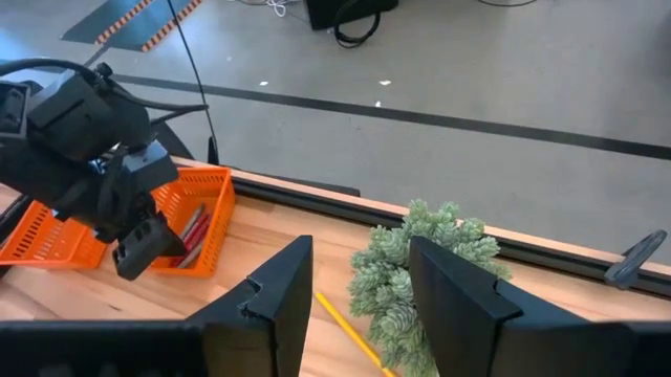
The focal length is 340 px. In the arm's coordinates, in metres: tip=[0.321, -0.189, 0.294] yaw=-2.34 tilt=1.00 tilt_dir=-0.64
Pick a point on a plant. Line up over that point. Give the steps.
Plant: at (381, 288)
Going straight down, the gripper lands at: (398, 362)
Offset right in the picture ≈ -0.008 m
Offset up in the picture ≈ 0.052 m
Picture right, in the arm's axes = (cos(yaw), sin(yaw)) = (cos(-2.34), sin(-2.34)) = (-0.696, -0.718)
Picture up, in the arm's axes = (-sin(yaw), cos(yaw)) = (0.718, -0.696)
Move = offset right × picture right + offset up × picture up = -0.008 × (-0.696, -0.718) + 0.052 × (0.718, -0.696) = (0.043, -0.030) m
Goal = tip + move = (0.321, -0.189) + (0.043, -0.030) = (0.364, -0.219) m
Length of the move = √(0.043² + (-0.030)²) = 0.052 m
Lined up before moving (within 0.02 m)? 0.052 ≥ 0.02, so no
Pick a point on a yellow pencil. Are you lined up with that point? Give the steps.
Yellow pencil: at (322, 300)
Going straight down, the gripper lands at: (398, 362)
Offset right in the picture ≈ -0.084 m
Offset up in the picture ≈ 0.083 m
Picture right, in the arm's axes = (cos(yaw), sin(yaw)) = (cos(-2.34), sin(-2.34)) = (-0.696, -0.718)
Picture up, in the arm's axes = (-sin(yaw), cos(yaw)) = (0.718, -0.696)
Move = offset right × picture right + offset up × picture up = -0.084 × (-0.696, -0.718) + 0.083 × (0.718, -0.696) = (0.118, 0.003) m
Goal = tip + move = (0.321, -0.189) + (0.118, 0.003) = (0.439, -0.186) m
Length of the move = √(0.118² + 0.003²) = 0.118 m
Lined up (within 0.02 m)? 0.118 ≥ 0.02, so no
